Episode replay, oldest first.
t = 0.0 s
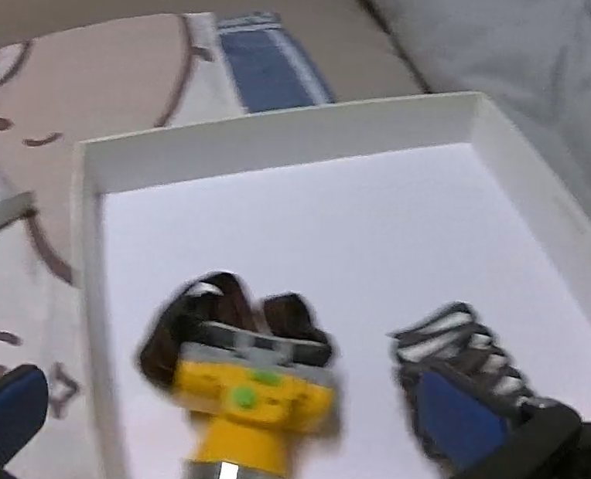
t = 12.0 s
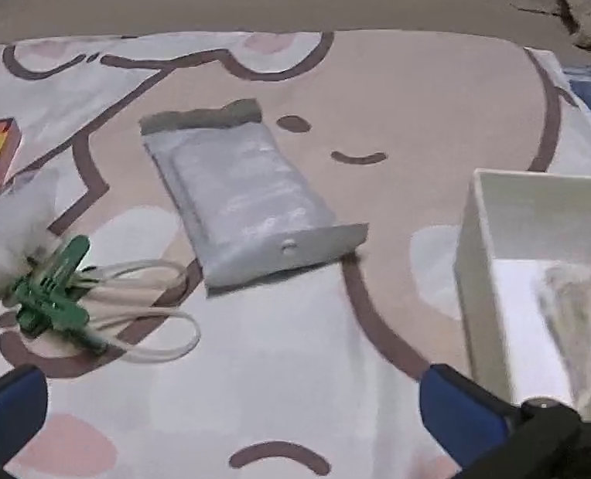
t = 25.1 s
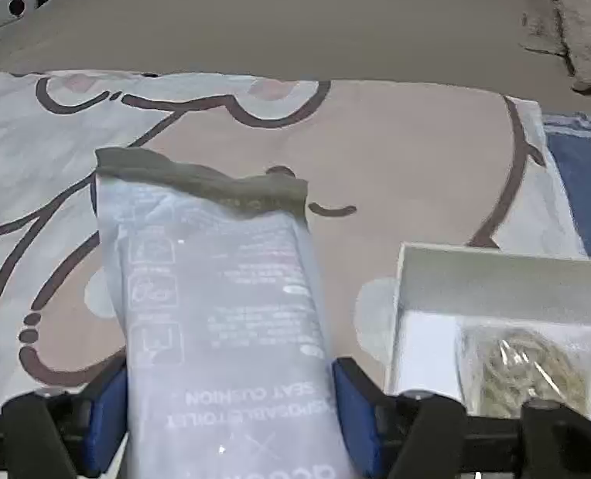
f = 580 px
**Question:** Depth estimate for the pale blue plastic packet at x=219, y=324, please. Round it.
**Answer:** It's about 14 cm away.

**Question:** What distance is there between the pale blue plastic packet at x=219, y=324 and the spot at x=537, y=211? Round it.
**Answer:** They're about 30 cm apart.

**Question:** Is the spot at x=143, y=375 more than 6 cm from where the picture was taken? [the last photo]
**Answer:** Yes

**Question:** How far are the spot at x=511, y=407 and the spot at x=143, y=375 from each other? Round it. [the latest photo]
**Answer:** ~18 cm

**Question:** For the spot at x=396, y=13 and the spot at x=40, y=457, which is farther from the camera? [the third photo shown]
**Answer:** The spot at x=396, y=13 is more distant.

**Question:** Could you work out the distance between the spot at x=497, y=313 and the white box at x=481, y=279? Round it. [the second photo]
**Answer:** My estimate is 3 cm.

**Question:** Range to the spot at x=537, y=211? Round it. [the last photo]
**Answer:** Estimated at 37 cm.

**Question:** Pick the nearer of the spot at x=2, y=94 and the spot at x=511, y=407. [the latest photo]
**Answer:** Looks like the spot at x=511, y=407.

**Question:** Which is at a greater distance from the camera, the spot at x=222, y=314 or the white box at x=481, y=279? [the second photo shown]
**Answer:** That would be the spot at x=222, y=314.

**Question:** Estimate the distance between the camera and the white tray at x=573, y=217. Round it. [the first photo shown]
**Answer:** Its depth is about 36 cm.

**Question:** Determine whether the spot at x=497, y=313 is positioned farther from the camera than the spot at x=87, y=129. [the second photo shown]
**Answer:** No

